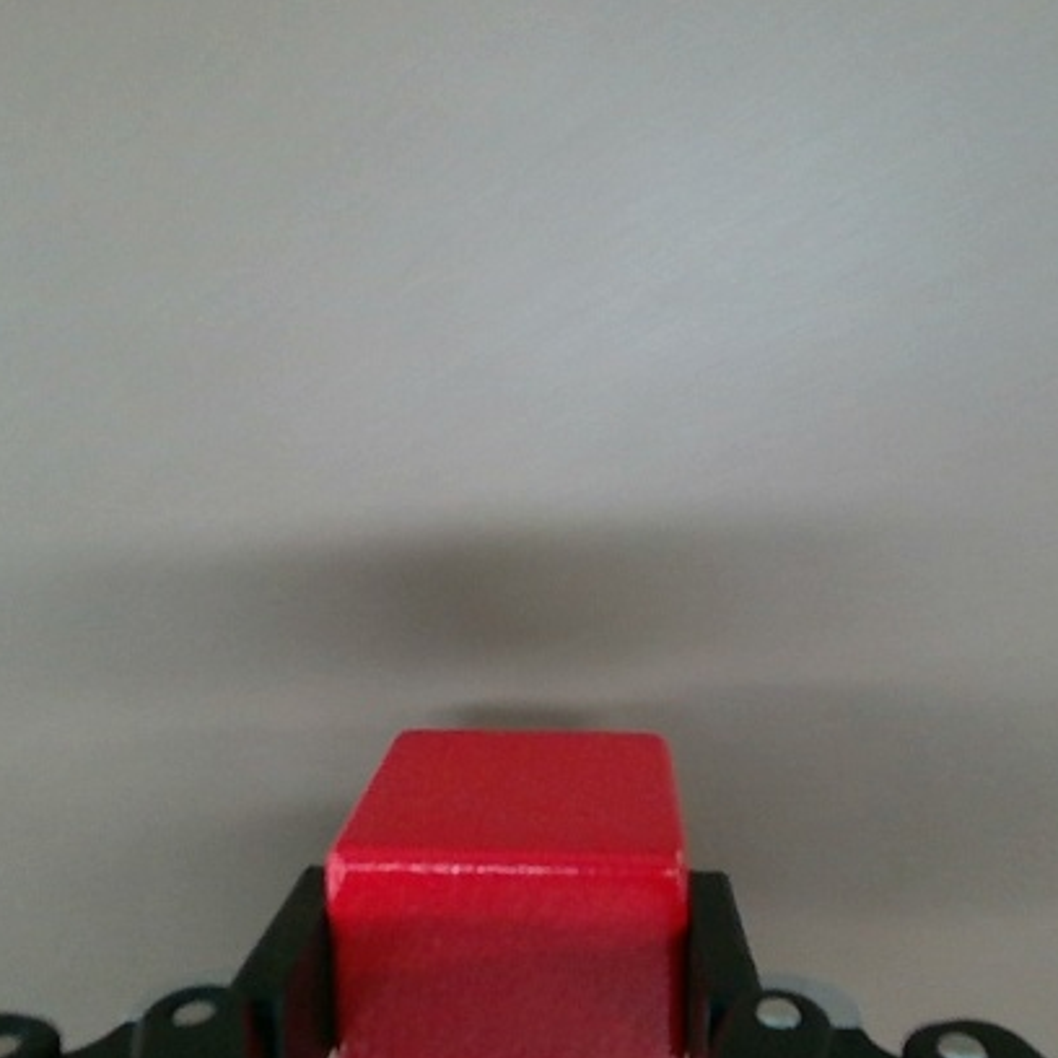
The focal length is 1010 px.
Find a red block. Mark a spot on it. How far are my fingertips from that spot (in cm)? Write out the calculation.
Where the fingertips would meet: pixel (512, 922), depth ≈ 16.4 cm
Red block: pixel (506, 880), depth ≈ 13.7 cm
Forward = object depth - fingertip depth = 13.7 - 16.4 = -2.7 cm
Right of the fingertips ≈ 0.1 cm
Down from the fingertips ≈ -1.6 cm
Total distance = √(forward² + right² + down²) = √((-2.7)² + 0.1² + (-1.6)²) = 3.1 cm
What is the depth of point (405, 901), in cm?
13.8
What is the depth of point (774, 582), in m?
0.222
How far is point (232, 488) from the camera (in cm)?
21.8
